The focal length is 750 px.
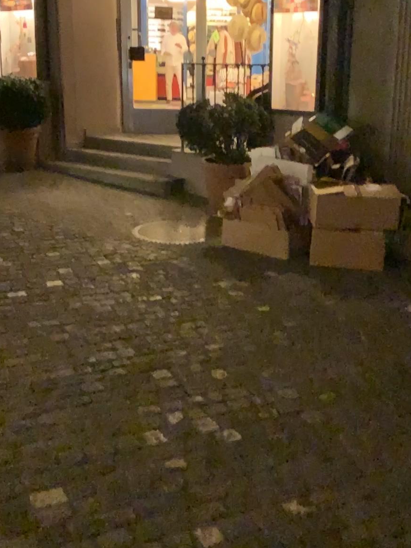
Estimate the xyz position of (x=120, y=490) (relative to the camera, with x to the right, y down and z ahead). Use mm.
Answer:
(-278, 713, 2545)

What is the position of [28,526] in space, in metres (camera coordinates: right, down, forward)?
(-0.53, 0.76, 2.34)

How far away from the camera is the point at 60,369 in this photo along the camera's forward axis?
3.45 meters

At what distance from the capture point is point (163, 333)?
3.90 meters

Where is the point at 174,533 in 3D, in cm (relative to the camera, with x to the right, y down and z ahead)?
(-9, 78, 232)

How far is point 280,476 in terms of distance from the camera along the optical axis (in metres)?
2.65

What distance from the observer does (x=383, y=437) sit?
2964 mm

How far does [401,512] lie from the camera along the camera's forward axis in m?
2.47

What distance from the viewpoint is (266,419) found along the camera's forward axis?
3.06 m

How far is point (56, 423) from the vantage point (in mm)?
2974

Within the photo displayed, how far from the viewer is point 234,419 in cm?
305

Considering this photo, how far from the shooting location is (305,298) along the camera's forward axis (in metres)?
4.58
